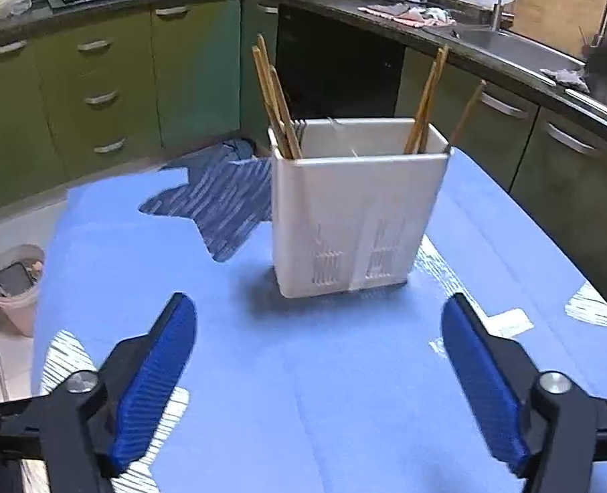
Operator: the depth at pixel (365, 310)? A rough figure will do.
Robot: Around 0.40 meters.
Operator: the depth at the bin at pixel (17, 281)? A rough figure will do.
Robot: Around 1.06 meters.
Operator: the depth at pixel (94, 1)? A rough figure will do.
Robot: Around 1.19 meters.
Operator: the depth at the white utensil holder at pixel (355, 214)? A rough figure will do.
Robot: Around 0.33 meters.
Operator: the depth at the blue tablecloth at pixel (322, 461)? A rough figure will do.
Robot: Around 0.28 meters.
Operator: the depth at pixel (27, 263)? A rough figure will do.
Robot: Around 1.12 meters.
